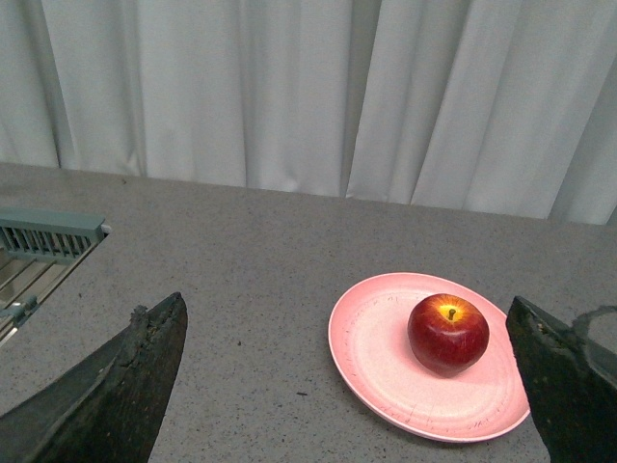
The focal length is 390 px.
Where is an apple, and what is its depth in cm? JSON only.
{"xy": [448, 333], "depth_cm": 38.1}
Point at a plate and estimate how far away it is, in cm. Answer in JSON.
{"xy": [480, 404], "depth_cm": 39.0}
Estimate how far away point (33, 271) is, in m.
0.624
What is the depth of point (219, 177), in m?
0.770
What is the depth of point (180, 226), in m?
0.645
